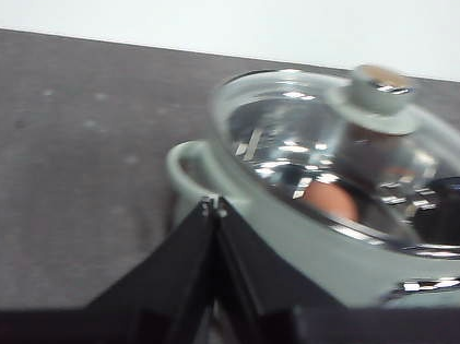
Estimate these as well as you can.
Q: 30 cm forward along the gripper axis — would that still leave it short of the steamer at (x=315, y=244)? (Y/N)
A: N
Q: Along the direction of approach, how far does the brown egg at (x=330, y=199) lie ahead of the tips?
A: 23.4 cm from the fingertips.
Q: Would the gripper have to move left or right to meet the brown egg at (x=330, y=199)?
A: From what I can see, right.
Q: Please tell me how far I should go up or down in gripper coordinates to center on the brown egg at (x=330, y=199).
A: You'd move 13.3 cm down.
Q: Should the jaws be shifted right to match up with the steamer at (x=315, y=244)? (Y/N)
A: Y
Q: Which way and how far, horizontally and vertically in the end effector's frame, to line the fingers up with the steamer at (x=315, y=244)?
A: Go 5.9 cm right and 10.1 cm down.
